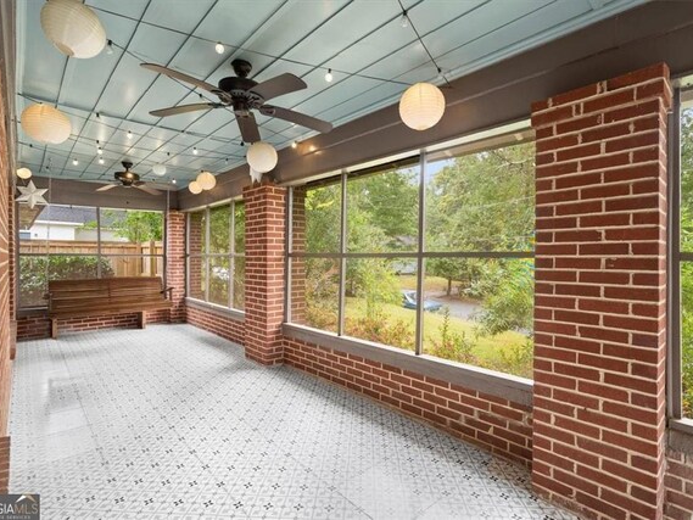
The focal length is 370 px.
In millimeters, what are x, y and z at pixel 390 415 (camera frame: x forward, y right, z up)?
(3252, 394, -1387)

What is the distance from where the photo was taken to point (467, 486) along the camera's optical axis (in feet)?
7.41

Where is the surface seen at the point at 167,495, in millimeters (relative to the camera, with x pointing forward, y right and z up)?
(2182, -1056, -1389)

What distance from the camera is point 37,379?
414cm

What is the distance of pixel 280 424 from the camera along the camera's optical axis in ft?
10.1

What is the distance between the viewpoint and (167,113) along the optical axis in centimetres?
262

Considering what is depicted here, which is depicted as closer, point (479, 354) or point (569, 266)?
point (569, 266)

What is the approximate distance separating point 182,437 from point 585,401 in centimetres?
280

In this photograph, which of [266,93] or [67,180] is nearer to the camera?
[266,93]

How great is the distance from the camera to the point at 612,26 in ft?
6.59

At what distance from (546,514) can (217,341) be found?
5015mm

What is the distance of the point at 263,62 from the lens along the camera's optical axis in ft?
8.66

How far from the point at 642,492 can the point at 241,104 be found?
10.6 feet

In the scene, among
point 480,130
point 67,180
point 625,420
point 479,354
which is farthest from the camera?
point 67,180

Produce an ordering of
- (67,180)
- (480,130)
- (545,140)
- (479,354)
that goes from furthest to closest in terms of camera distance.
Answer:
(67,180), (479,354), (480,130), (545,140)

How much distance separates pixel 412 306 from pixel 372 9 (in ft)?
9.22

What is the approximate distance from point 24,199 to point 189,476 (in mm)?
5564

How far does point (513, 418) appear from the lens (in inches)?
100

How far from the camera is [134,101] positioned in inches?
131

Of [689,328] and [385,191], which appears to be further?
[385,191]

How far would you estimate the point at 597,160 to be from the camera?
200cm

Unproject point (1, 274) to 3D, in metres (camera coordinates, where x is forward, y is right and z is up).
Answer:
(2.32, -2.15, -0.09)

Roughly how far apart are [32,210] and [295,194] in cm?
488
